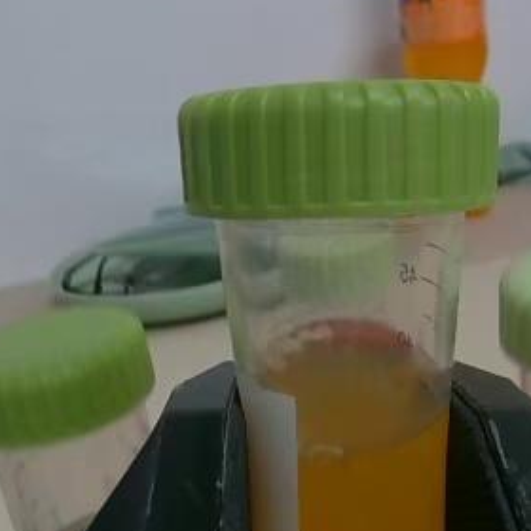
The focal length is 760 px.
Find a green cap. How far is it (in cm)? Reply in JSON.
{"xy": [353, 146], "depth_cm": 6.9}
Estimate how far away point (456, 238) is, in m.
0.078
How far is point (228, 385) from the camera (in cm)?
8.7
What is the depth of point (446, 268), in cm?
7.8
